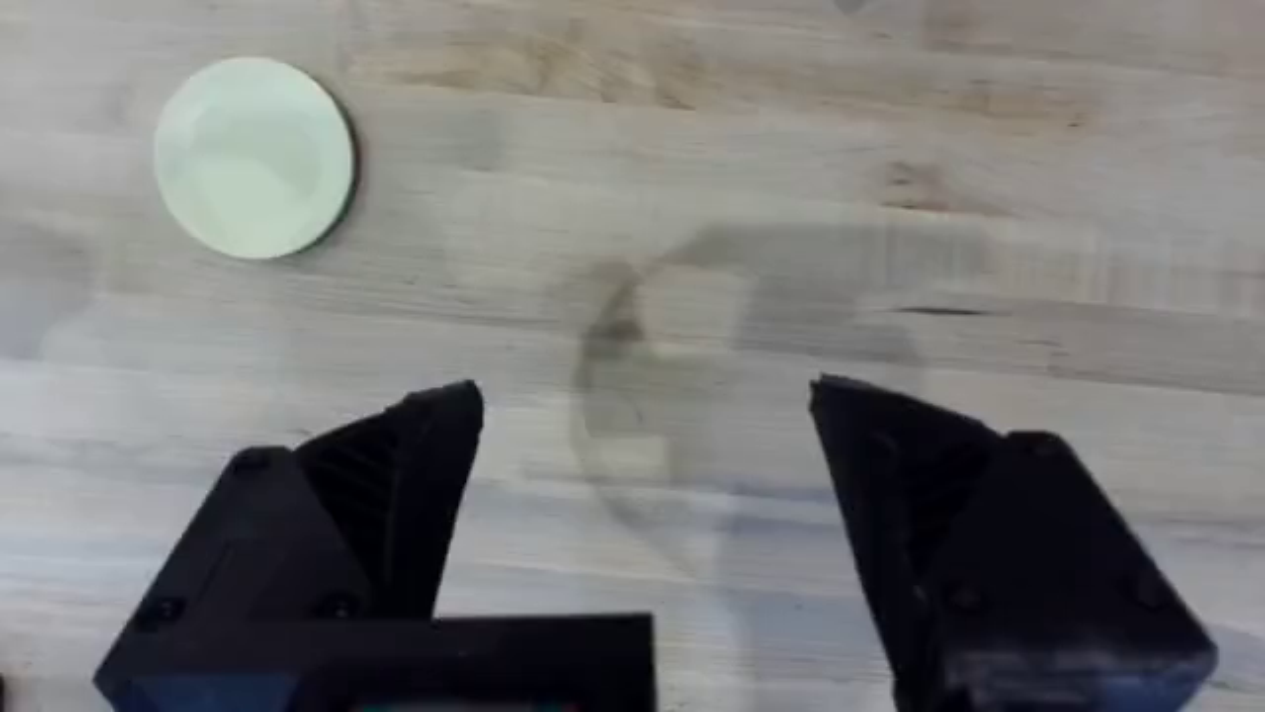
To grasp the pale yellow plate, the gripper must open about 4.6 inches.
